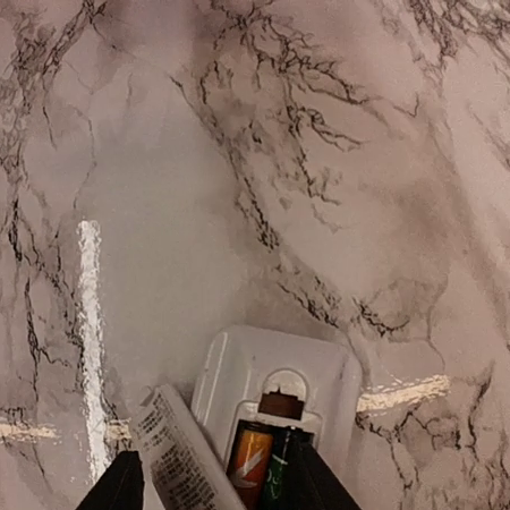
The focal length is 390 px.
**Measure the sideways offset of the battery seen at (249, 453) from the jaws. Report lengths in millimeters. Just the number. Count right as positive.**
9

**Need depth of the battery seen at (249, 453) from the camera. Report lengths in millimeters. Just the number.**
96

